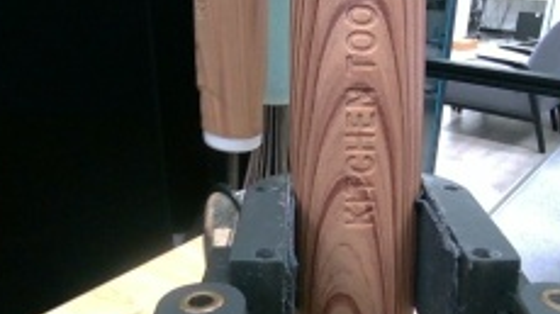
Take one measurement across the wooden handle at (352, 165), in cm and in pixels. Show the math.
Real span ≈ 2.2 cm
Edges: (293, 165), (420, 165)
Apparent span = 420 - 293 = 127 px
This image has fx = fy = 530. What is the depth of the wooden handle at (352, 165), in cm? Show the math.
Depth = focal length · real span / apparent span = 530 · 2.2 / 127 = 9.2 cm
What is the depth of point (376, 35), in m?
0.086
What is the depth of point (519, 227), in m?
2.218
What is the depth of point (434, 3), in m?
1.759
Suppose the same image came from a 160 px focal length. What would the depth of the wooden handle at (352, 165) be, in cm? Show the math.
Depth = focal length · real span / apparent span = 160 · 2.2 / 127 = 2.8 cm
